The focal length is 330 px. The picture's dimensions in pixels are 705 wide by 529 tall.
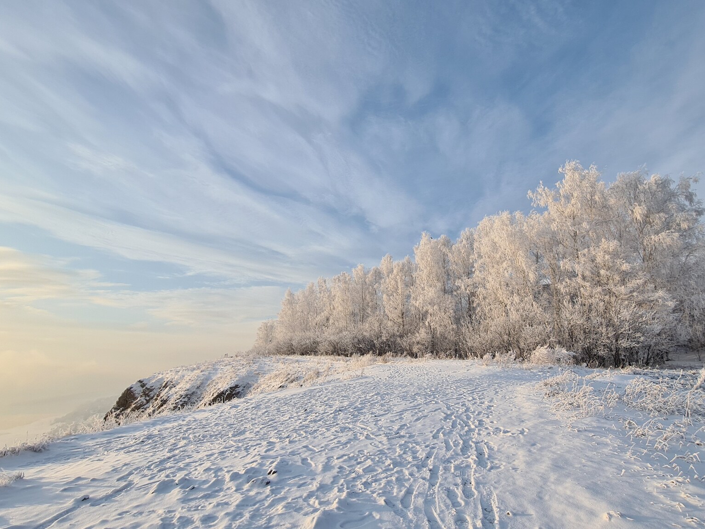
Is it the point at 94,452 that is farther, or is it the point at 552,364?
the point at 552,364

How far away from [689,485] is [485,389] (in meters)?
6.52

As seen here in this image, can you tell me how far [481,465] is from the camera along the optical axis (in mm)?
4533

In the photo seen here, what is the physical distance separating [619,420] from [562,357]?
918 cm

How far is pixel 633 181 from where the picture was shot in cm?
1969

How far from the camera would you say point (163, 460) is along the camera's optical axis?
579cm

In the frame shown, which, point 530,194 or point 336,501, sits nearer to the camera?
point 336,501

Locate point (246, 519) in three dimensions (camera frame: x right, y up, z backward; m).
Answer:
(-1.02, -2.56, -3.54)

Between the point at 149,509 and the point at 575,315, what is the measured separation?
18.2m

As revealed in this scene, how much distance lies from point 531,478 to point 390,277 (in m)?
30.7

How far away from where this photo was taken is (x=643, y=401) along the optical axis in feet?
20.7

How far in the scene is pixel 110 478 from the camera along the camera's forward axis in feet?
16.6

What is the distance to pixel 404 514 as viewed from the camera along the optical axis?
3.46 meters

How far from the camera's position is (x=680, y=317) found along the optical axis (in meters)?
16.4

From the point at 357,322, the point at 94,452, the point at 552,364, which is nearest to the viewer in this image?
the point at 94,452

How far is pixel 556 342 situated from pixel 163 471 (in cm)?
1776

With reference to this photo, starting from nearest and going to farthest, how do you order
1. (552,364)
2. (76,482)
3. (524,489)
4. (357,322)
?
(524,489)
(76,482)
(552,364)
(357,322)

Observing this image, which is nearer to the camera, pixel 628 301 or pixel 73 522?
pixel 73 522

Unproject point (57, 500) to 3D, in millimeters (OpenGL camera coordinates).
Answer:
(-3315, -2725, -4371)

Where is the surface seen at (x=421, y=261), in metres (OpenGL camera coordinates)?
(7.04, 0.25, -31.91)

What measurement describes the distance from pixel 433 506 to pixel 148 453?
16.9 feet

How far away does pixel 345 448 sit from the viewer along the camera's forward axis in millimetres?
5651

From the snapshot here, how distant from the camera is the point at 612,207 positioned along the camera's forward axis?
18306 mm
